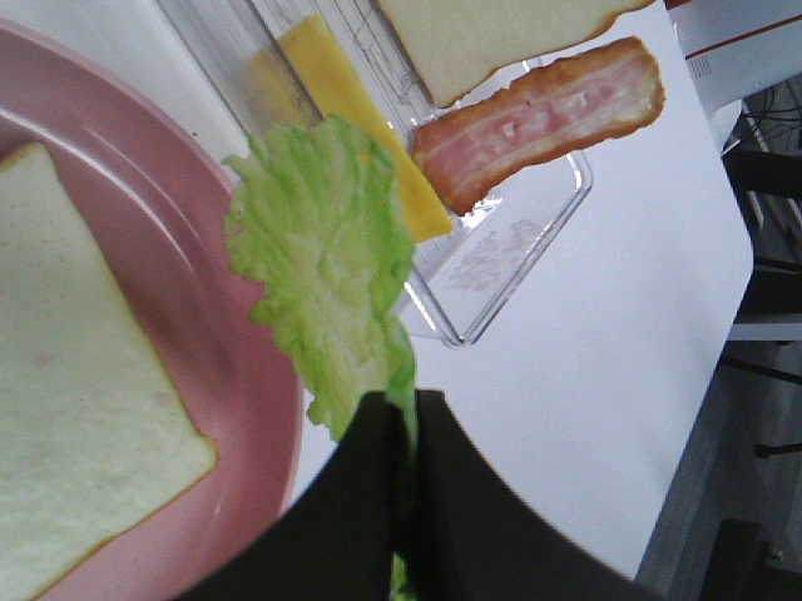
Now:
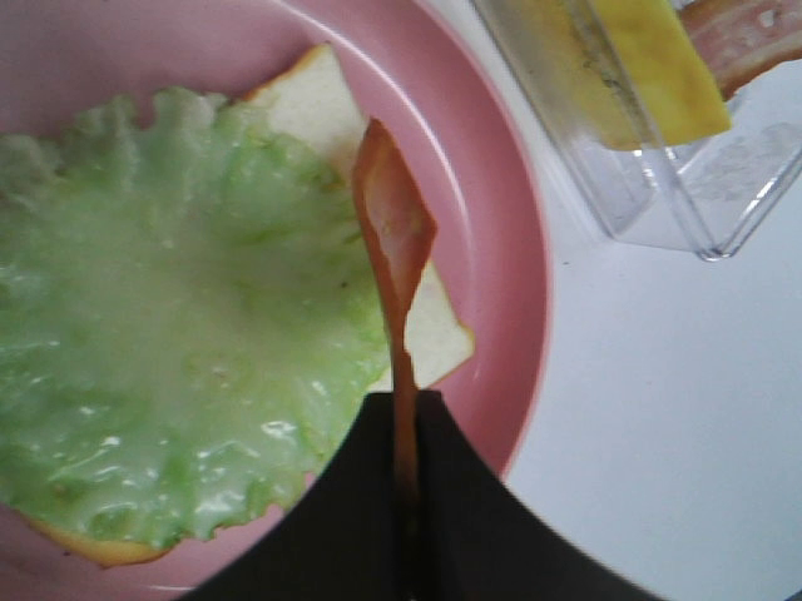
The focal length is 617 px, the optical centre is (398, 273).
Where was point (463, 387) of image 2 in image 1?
[212, 499]
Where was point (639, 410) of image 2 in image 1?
hidden
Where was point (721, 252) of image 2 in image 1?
[464, 340]
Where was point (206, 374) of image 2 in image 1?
out of view
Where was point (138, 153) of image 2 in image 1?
out of view
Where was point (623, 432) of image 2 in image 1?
hidden
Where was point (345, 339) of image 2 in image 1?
[47, 465]
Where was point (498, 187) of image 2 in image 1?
[245, 285]
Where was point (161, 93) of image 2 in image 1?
out of view
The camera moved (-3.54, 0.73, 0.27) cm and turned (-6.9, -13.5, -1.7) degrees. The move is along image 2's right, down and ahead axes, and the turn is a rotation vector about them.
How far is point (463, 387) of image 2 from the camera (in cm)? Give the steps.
Match in image 1: (212, 499)
Lens distortion: small
Without the rotation = (212, 499) rotated by (6.9, 13.5, 1.7) degrees = (361, 407)
Shift in x = 361 - 463 = -102 px
Pixels from centre = 361 - 398 = -37 px
Depth = (focal length · move right - pixels from centre · move ahead) / shift = (617 · (-3.54) - (-37) · 0.27) / (-102) = (-2184.18 - (-9.99)) / (-102) = -2174.19 / (-102) = 21.3 cm
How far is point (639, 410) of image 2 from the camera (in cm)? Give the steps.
Match in image 1: hidden, so can't triangulate
Estimated depth ≈ 28.1 cm
